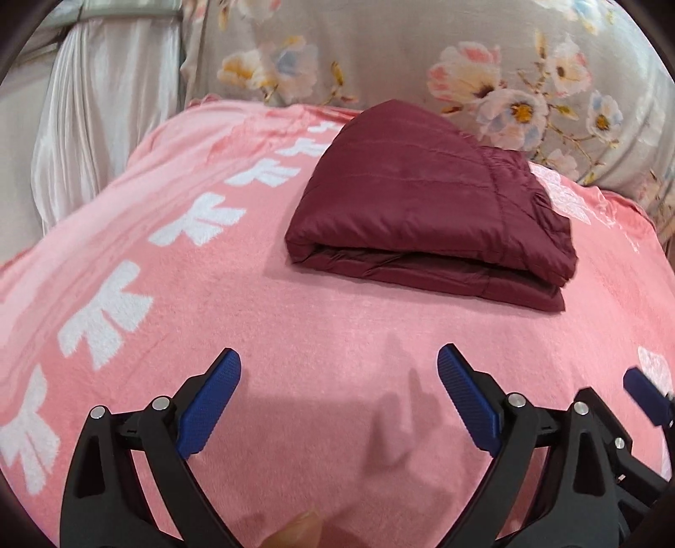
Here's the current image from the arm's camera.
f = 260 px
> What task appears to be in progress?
Folding or handling a piece of clothing or bedding.
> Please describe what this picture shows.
A black gripper with blue pads is positioned before a folded maroon quilted item lying on a pink blanket with white bow-like shapes, with floral fabric behind it.
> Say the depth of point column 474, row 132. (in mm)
Approx. 528 mm
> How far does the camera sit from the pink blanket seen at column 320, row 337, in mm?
Approx. 159 mm
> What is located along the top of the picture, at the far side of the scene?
It is a light-coloured fabric with a floral print.
